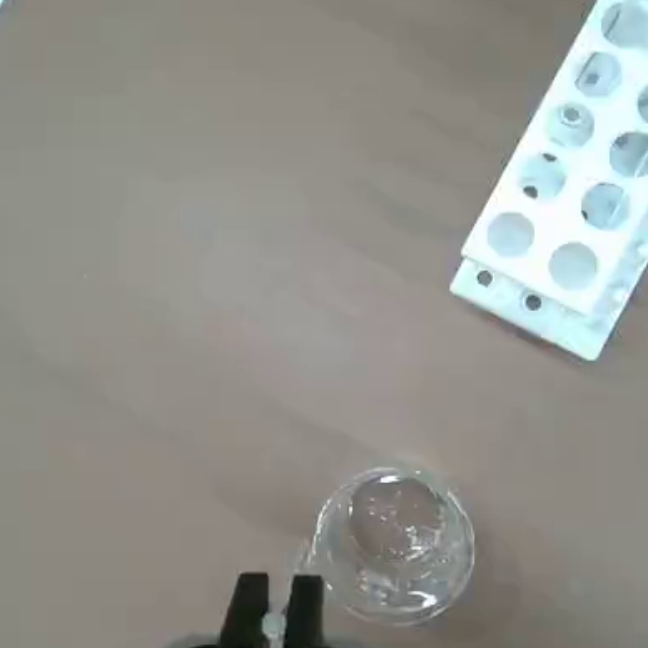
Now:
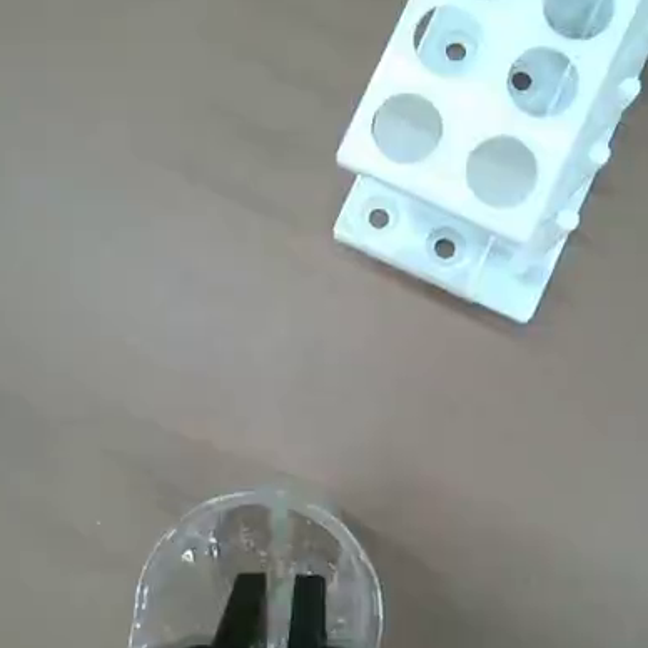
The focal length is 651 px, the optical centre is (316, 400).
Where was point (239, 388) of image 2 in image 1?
[374, 396]
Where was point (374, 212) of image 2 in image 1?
[482, 273]
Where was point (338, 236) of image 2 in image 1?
[453, 290]
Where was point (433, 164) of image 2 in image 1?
[526, 258]
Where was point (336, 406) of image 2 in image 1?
[444, 414]
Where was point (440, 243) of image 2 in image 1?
[529, 298]
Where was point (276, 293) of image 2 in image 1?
[405, 329]
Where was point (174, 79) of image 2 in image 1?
[340, 170]
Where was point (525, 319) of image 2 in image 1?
[592, 359]
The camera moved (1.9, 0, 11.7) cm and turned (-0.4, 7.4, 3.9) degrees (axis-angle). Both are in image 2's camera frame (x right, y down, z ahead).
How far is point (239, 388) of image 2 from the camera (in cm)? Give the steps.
In image 1: (374, 396)
Lens distortion: small
Corrected for the turn = (374, 396) rotated by (0.4, -7.4, -3.9) degrees = (289, 390)
Parallax in x = 289 - 239 = 50 px
Pixels from centre = 289 - 316 = -27 px
Depth = (focal length × move right - pixels from centre × move ahead) / parallax = (651 × 1.9 - (-27) × 11.7) / 50 = (1236.9 - (-315.9)) / 50 = 1552.8 / 50 = 31.1 cm
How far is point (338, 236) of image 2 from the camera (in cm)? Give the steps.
In image 1: (453, 290)
Lens distortion: small
Corrected for the turn = (453, 290) rotated by (0.4, -7.4, -3.9) degrees = (359, 281)
Parallax in y = 281 - 236 = 45 px
Pixels from centre = 281 - 400 = -119 px
Depth = (focal length × move down - pixels from centre × move ahead) / parallax = (651 × 0 - (-119) × 11.7) / 45 = (0 - (-1392.3)) / 45 = 1392.3 / 45 = 30.9 cm
